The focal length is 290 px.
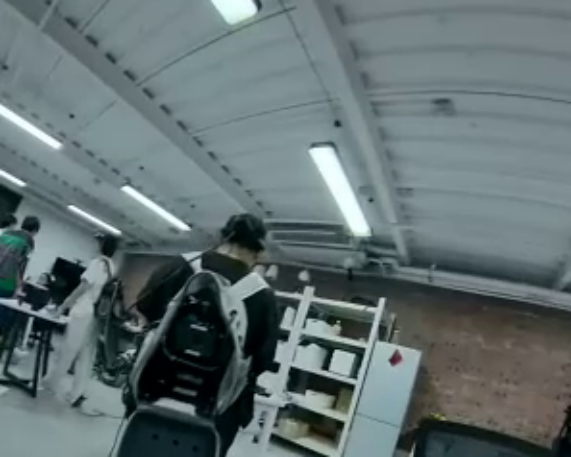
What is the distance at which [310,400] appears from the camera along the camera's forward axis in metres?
2.84

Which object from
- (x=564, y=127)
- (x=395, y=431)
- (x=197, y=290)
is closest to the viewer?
(x=197, y=290)

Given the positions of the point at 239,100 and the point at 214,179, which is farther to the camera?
the point at 214,179

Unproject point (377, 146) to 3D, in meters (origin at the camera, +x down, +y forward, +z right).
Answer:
(-0.673, 2.320, 0.697)

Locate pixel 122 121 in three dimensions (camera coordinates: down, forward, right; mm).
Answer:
(-1279, 3316, -1818)

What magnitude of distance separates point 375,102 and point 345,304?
6.881 feet

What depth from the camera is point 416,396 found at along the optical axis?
9.036 feet

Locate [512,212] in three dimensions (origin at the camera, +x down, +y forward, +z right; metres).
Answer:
(-0.305, 2.303, 2.055)

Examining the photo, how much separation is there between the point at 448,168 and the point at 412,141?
1.301 feet

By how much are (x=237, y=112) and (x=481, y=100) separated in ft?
6.37

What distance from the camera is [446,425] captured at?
65.6 centimetres

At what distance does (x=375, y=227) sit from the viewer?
3.55 meters

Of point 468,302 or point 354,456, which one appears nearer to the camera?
point 354,456

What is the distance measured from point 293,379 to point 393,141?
9.898 feet

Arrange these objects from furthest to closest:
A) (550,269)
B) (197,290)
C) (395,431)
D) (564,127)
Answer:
1. (550,269)
2. (395,431)
3. (564,127)
4. (197,290)

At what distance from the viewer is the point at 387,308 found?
140.14 inches

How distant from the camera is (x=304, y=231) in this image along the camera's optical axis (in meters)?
3.83

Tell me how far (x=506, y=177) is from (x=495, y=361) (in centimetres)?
209.6

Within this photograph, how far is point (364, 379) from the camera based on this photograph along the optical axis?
2.65m

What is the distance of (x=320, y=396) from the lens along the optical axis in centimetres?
285.3

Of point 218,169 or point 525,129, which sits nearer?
point 525,129

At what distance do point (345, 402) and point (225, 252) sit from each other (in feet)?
8.40

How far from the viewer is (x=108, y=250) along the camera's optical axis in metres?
2.87
